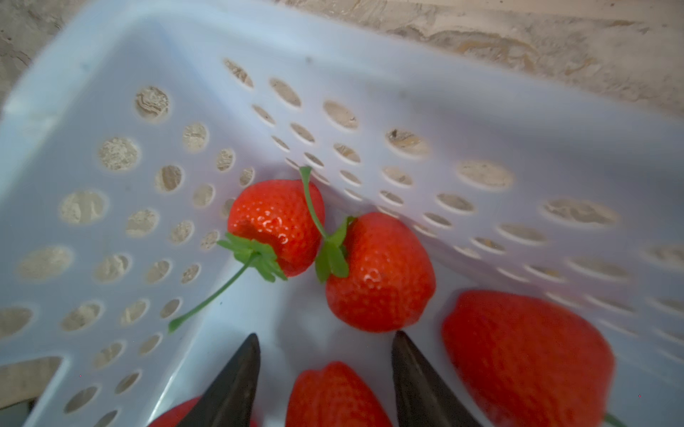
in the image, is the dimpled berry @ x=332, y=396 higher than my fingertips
no

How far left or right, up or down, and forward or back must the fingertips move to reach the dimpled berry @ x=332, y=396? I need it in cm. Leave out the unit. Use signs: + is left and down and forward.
-0.1, +0.1, -1.6

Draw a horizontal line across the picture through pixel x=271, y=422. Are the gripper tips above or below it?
above

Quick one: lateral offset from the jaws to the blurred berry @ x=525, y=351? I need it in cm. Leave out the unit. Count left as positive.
-5.3

